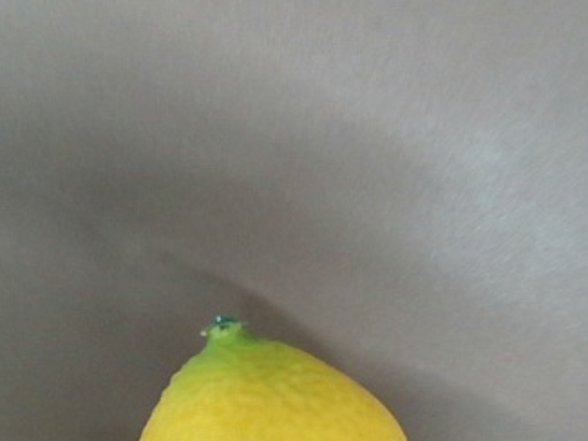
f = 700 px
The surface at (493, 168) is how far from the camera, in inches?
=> 7.6 in
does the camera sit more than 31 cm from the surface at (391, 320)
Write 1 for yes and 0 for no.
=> 0
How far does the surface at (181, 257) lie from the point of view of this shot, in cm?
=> 20.2 cm
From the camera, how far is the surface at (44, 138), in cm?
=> 20.3 cm
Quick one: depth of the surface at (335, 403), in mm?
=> 137 mm
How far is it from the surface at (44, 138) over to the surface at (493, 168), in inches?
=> 5.0 in
